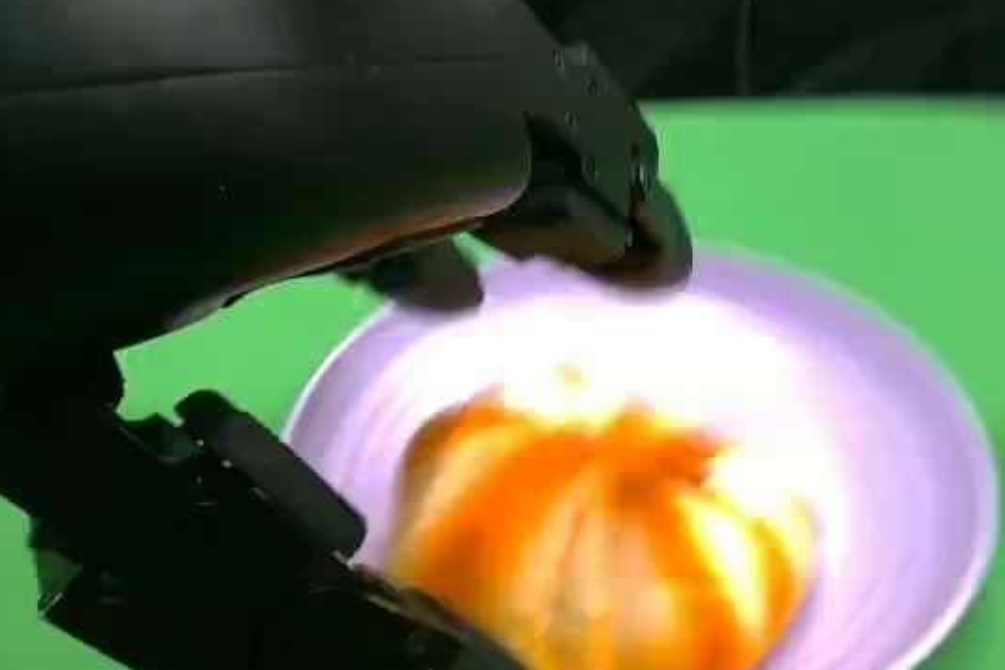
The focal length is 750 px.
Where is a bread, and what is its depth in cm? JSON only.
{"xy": [590, 548], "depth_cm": 16.0}
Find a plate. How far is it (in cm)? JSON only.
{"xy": [913, 492], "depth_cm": 21.4}
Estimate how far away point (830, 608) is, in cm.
19.0
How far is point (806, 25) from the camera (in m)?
0.828
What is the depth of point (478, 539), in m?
0.159
